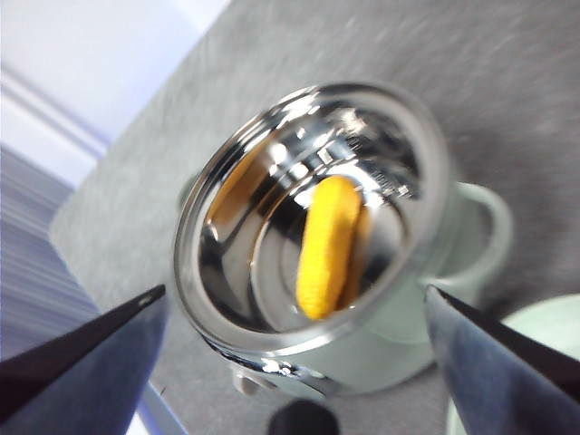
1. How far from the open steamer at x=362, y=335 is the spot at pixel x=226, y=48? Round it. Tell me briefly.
Best guess: 28 inches.
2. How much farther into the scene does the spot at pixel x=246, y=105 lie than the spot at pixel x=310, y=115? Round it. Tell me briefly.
It's 12 inches farther away.
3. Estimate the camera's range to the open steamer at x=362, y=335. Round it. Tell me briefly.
Depth: 10 inches.
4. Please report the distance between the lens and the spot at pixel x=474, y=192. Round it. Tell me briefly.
10 inches.
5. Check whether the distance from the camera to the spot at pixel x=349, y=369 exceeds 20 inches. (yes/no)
no
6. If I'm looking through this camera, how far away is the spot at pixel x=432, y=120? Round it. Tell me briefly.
Roughly 11 inches.
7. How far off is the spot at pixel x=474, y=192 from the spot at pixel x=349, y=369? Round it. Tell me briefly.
Somewhere around 5 inches.
